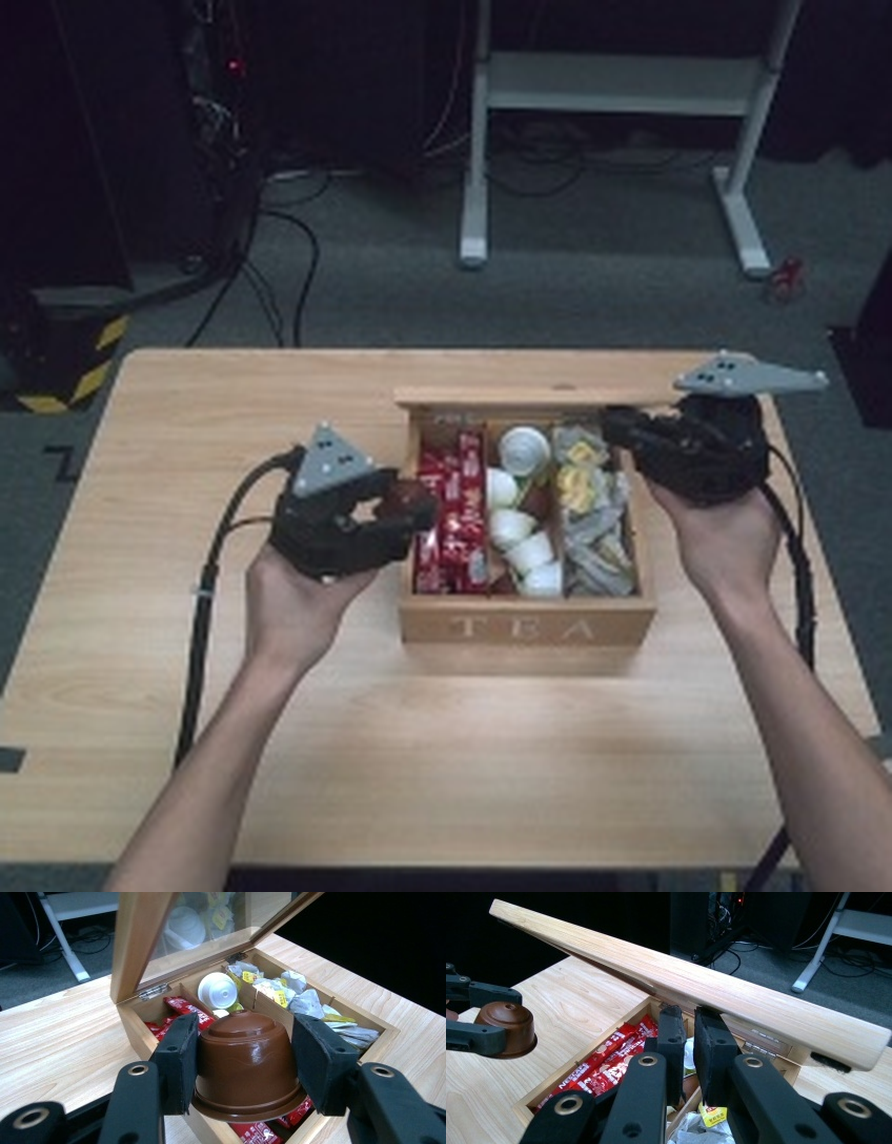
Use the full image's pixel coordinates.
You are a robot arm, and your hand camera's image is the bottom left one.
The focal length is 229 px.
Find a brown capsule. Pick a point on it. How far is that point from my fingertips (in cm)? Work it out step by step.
Where the fingertips would meet: at (242, 1033), depth ≈ 11.4 cm
Brown capsule: at (245, 1066), depth ≈ 7.4 cm
Forward = object depth - fingertip depth = 7.4 - 11.4 = -4.0 cm
Right of the fingertips ≈ -0.2 cm
Down from the fingertips ≈ 0.8 cm
Straight-line distance = sqrt(forward^2 + right^2 + down^2) = sqrt((-4.0)^2 + (-0.2)^2 + 0.8^2) = 4.1 cm
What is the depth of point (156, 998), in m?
0.278
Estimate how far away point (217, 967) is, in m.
0.322
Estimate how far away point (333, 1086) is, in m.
0.066
